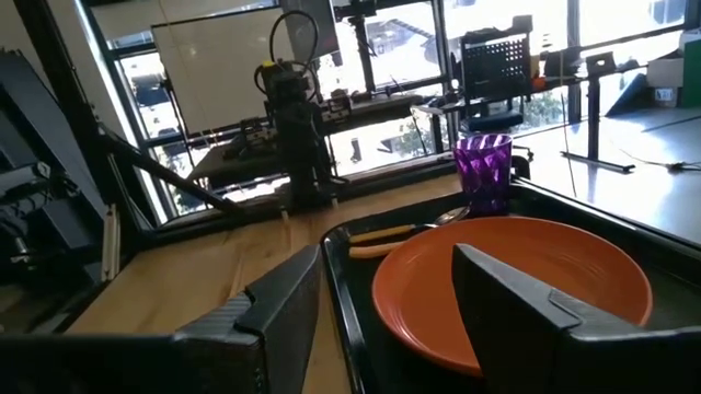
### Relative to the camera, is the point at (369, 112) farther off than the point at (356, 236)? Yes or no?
Yes.

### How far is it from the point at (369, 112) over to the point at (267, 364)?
1163 millimeters.

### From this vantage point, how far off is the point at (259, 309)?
65 millimeters.

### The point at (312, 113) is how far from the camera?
592 millimeters.

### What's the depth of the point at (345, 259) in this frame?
523 millimeters.

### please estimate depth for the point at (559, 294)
73 millimeters.

